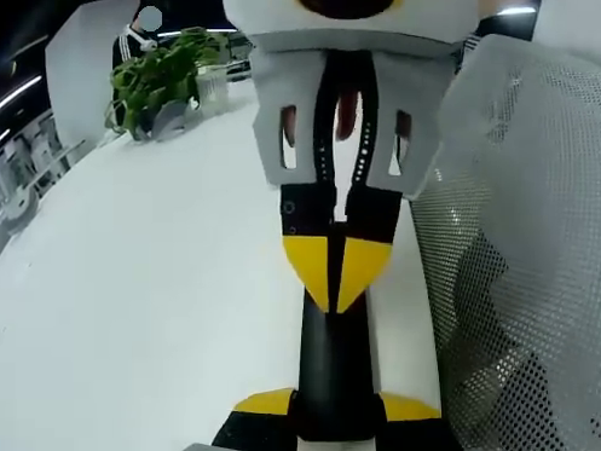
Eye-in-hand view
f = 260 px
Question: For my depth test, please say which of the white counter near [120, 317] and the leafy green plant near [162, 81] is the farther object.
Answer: The leafy green plant.

